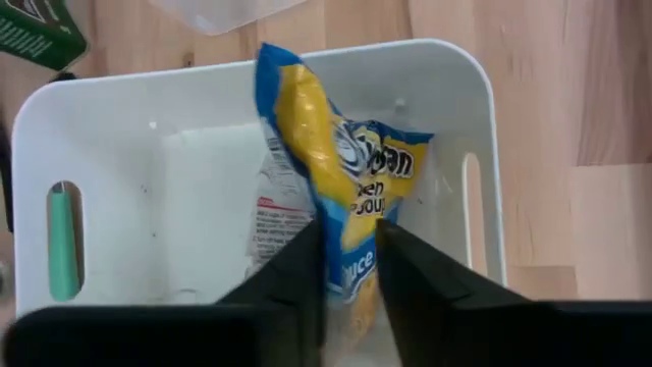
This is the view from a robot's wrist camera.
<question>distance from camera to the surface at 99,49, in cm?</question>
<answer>23.1</answer>
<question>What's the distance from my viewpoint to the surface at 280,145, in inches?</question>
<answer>3.6</answer>
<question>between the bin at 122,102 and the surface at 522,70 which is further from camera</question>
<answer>surface at 522,70</answer>
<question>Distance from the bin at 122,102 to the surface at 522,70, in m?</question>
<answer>0.217</answer>
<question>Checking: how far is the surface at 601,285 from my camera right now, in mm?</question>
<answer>183</answer>
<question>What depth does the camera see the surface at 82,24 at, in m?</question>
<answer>0.234</answer>
